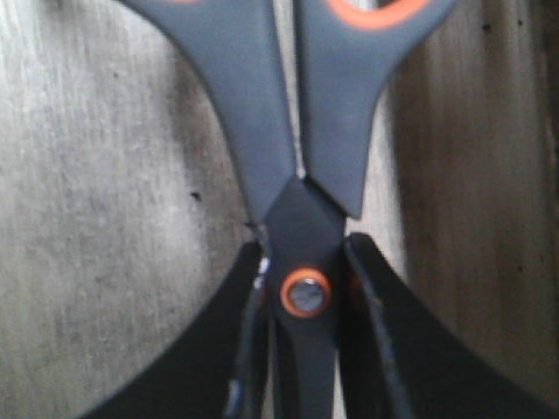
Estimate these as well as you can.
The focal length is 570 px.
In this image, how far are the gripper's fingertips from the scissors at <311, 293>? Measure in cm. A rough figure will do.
1
